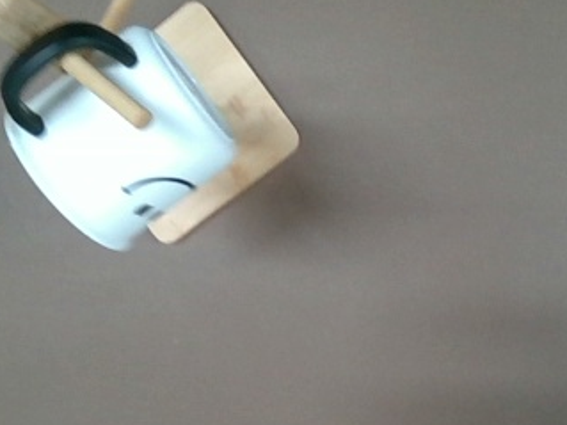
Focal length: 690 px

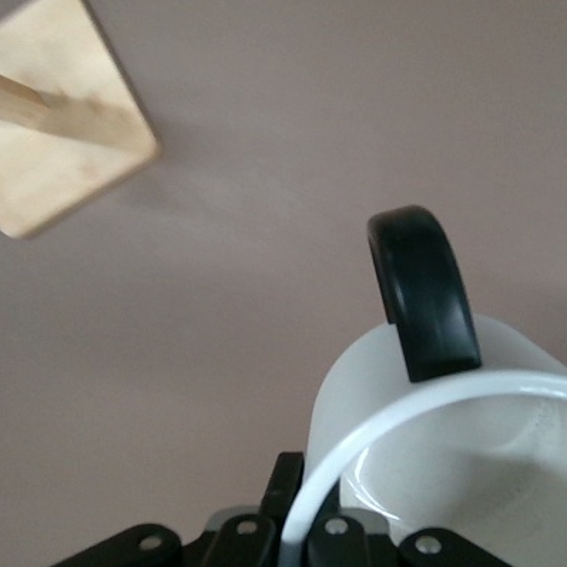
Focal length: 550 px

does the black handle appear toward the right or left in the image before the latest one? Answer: Left
